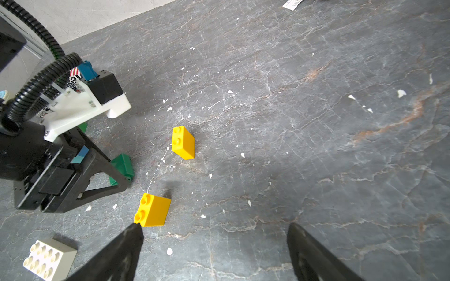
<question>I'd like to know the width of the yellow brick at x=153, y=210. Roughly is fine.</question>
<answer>Around 4 centimetres, I'd say.</answer>
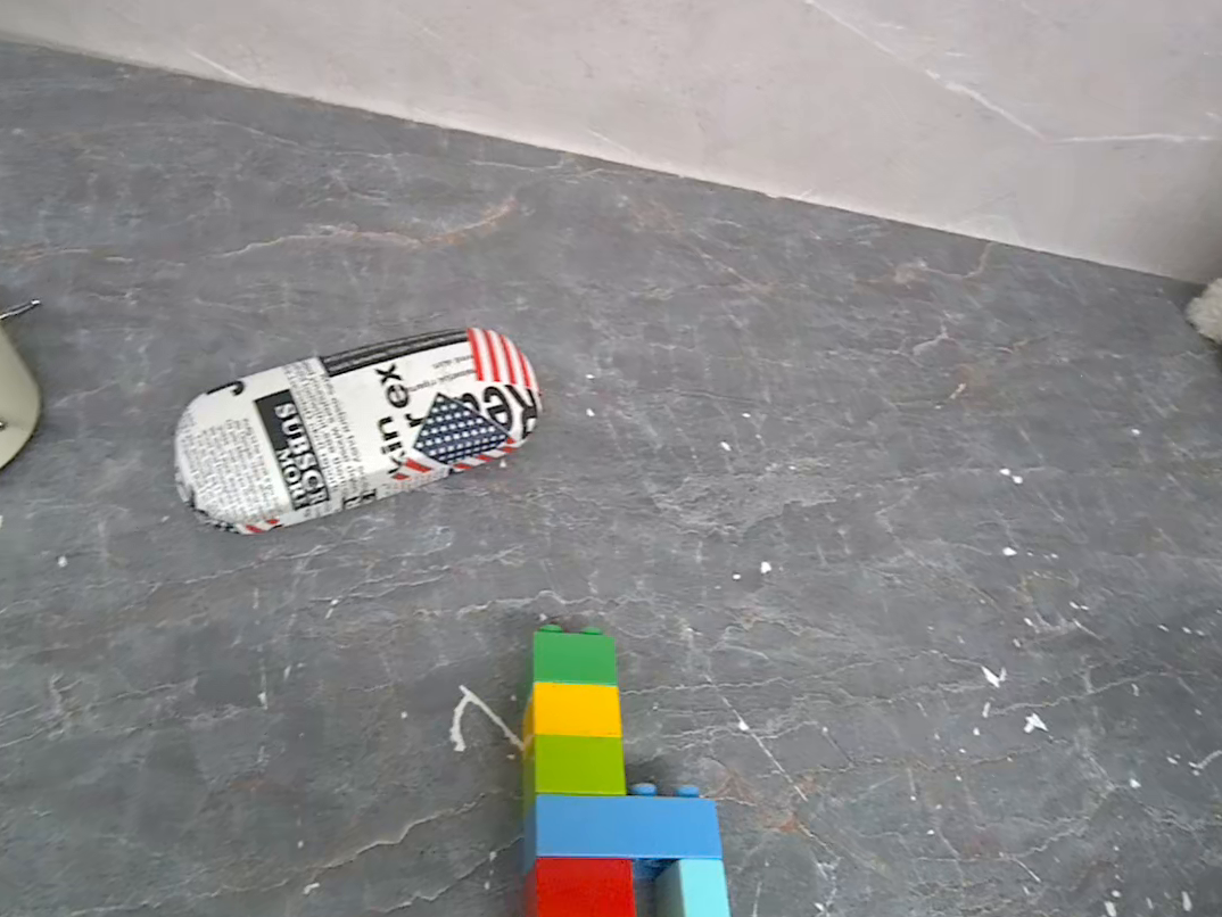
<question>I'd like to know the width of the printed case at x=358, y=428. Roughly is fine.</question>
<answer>Around 6 centimetres, I'd say.</answer>
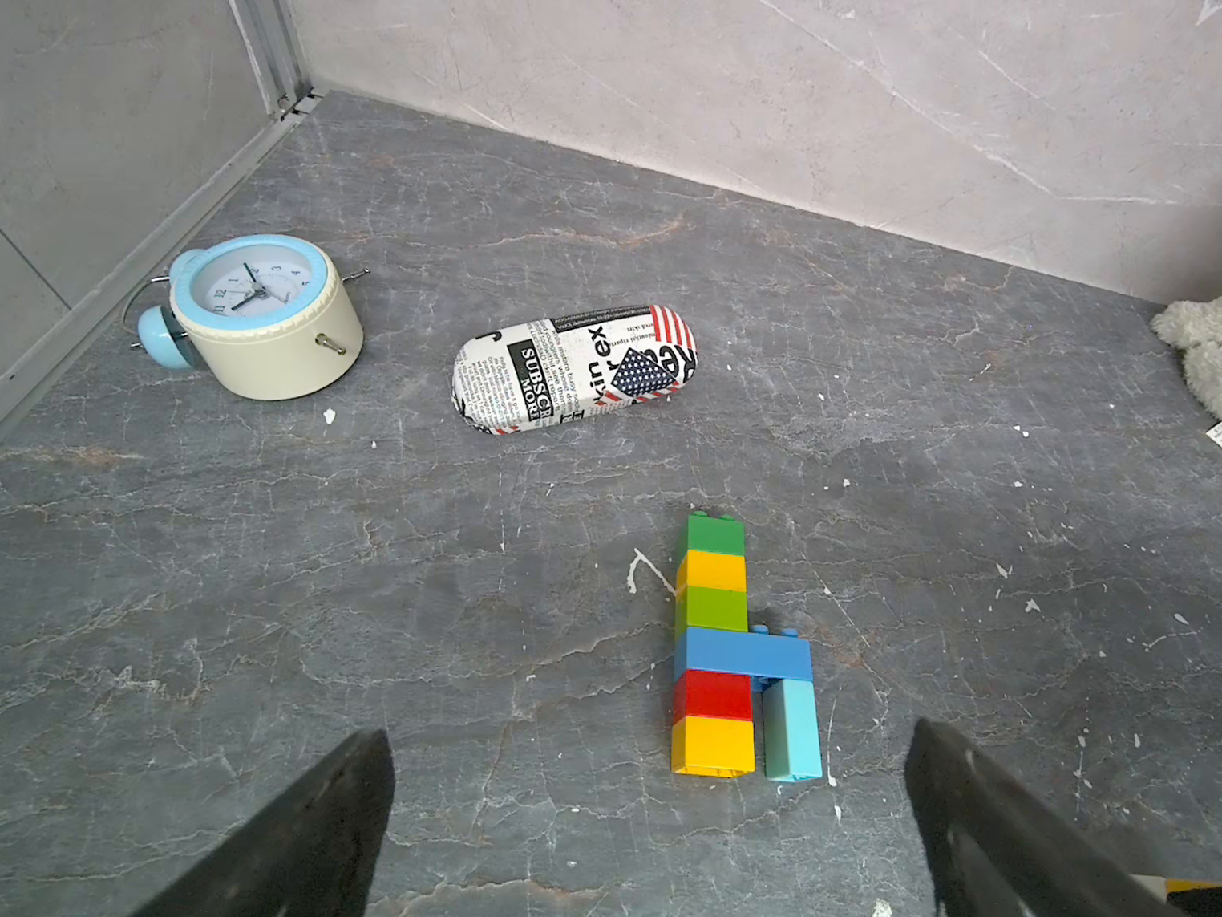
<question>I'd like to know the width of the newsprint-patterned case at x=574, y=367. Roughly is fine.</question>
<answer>Around 6 centimetres, I'd say.</answer>
